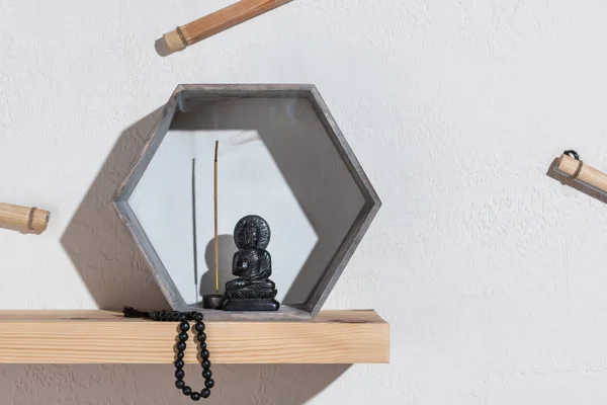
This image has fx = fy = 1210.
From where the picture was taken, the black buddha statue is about 1.54 meters away.
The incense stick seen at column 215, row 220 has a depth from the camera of 1.59 meters.
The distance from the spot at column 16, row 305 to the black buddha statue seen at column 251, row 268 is 0.35 meters.
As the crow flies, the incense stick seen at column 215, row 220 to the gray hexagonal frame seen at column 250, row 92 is 0.18 meters.
